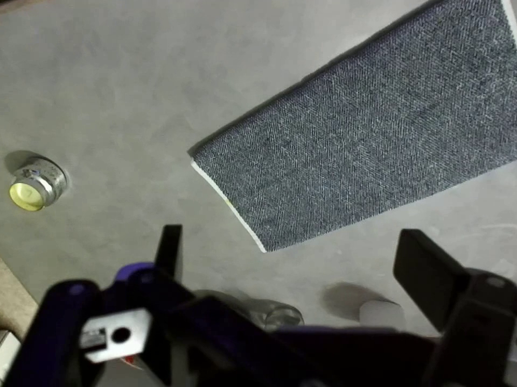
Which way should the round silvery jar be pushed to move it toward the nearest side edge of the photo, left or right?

left

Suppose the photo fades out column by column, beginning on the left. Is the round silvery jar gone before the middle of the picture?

yes

